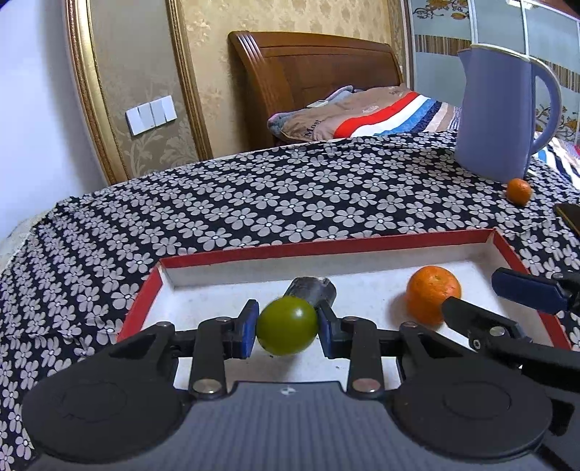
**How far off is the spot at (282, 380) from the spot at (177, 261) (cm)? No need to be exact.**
13 cm

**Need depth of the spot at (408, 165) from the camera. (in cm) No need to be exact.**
41 cm

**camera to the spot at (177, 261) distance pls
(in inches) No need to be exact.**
9 in

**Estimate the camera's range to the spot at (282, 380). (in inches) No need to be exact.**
6 in

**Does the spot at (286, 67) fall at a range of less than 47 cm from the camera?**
No

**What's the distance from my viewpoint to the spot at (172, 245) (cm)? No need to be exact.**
30 cm

